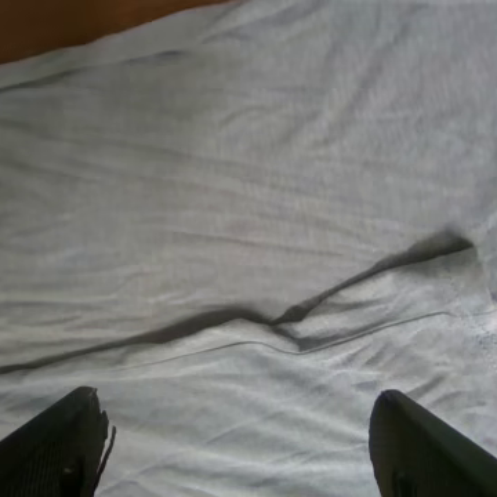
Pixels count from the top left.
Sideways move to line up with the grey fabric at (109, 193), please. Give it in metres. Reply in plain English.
0.084 m to the left, roughly.

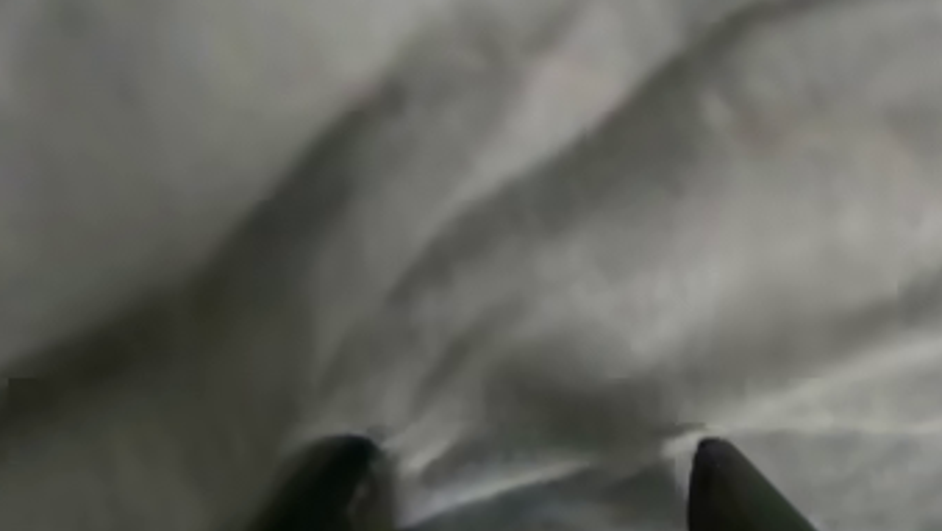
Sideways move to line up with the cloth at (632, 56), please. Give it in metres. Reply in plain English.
0.011 m to the right, roughly.

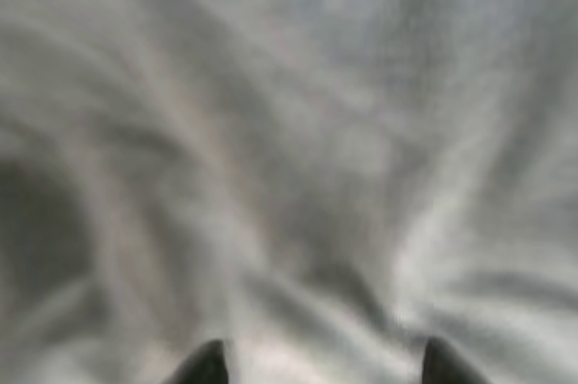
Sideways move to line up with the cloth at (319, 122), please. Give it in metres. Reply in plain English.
0.001 m to the left, roughly.

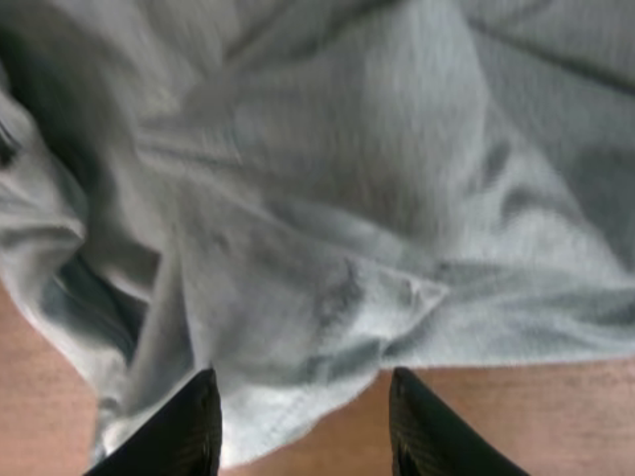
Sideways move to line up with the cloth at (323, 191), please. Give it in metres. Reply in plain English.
0.005 m to the right, roughly.

